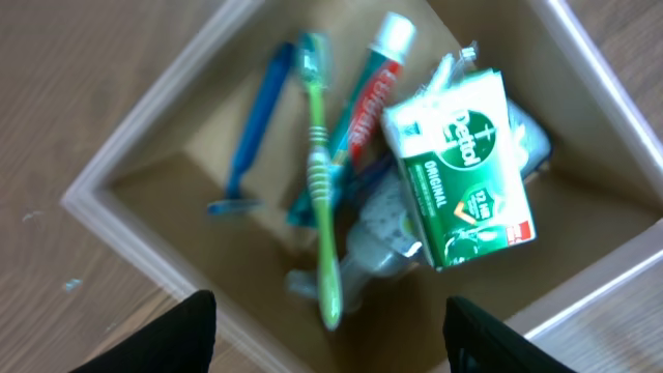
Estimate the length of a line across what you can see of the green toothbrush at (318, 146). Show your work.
True size ~ 17.9 cm
Endpoints: (312, 33), (328, 329)
Apparent size = sqrt((328 - 312)**2 + (329 - 33)**2) = 296 px
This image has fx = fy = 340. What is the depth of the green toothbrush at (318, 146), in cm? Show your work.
Depth = focal length * true size / apparent size = 340 * 17.9 / 296 = 20.6 cm
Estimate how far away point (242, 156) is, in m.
0.23
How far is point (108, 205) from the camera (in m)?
0.15
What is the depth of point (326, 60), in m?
0.20
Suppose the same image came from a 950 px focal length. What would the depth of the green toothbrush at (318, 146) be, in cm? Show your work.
Depth = focal length * true size / apparent size = 950 * 17.9 / 296 = 57.4 cm
